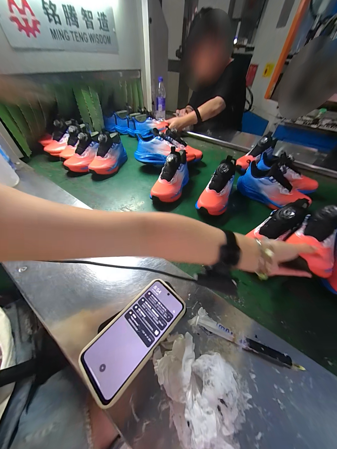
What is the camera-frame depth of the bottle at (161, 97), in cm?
102.4
